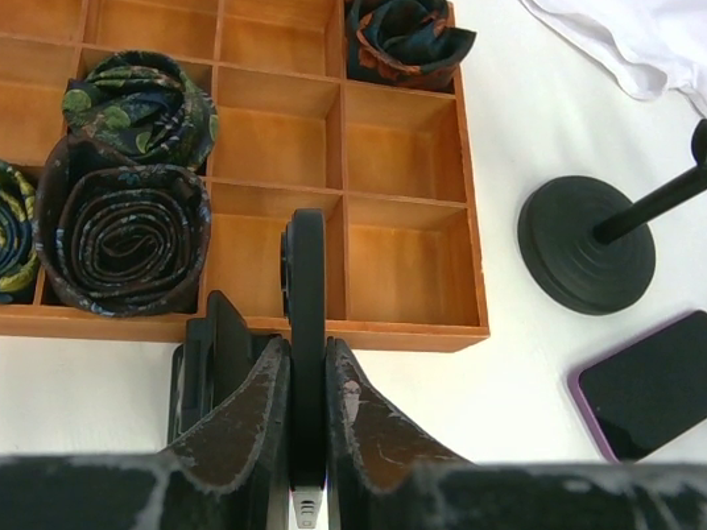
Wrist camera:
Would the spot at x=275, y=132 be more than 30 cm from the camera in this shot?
yes
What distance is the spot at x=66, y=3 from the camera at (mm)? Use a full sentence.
Looking through the camera, the spot at x=66, y=3 is about 392 mm away.
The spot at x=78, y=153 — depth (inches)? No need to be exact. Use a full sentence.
Seen from the camera, the spot at x=78, y=153 lies at a depth of 11 in.
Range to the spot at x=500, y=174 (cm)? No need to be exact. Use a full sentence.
Looking through the camera, the spot at x=500, y=174 is about 46 cm away.
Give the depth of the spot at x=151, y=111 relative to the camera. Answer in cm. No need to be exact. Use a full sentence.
In camera coordinates, the spot at x=151, y=111 has a depth of 32 cm.
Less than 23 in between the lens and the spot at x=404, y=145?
yes
